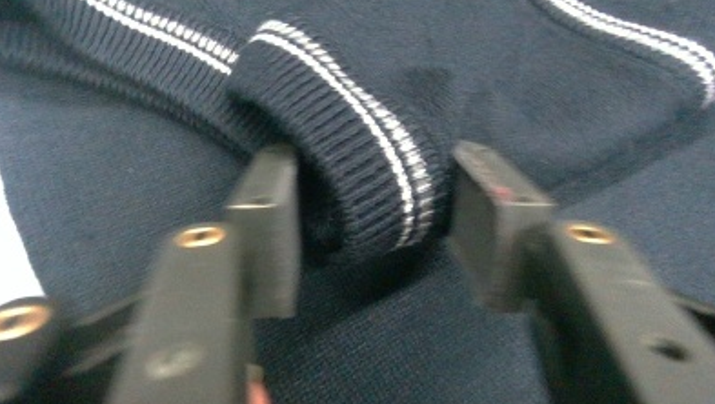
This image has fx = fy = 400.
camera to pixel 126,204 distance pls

0.105 metres

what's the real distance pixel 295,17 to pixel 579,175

0.100 metres

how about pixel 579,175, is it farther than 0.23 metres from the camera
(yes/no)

no

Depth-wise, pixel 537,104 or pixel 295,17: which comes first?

pixel 295,17

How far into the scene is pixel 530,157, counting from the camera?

0.121 metres

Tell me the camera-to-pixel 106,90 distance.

0.118 metres

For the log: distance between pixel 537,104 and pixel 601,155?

0.026 metres

